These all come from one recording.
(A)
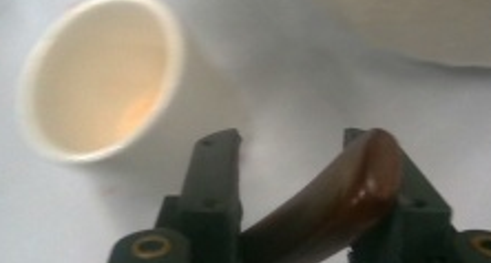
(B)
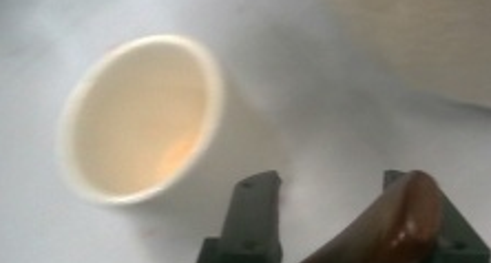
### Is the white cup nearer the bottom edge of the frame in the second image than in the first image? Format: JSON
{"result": "yes"}

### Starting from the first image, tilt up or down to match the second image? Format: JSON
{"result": "up"}

